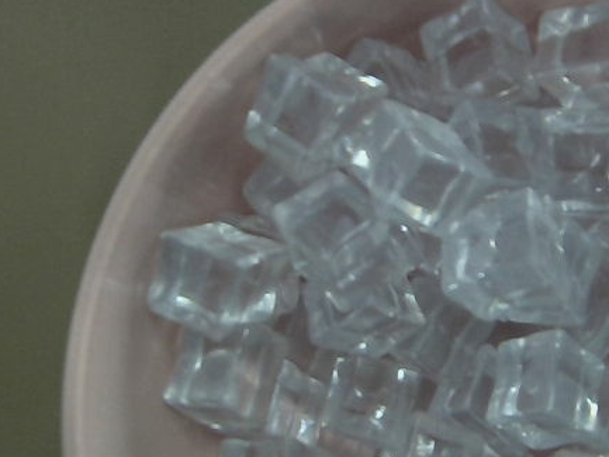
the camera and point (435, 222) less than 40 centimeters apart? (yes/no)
Yes.
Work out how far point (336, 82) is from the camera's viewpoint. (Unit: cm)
14.9 centimeters.
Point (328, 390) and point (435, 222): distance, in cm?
5.1 centimeters.
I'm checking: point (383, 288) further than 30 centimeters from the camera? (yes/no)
No.
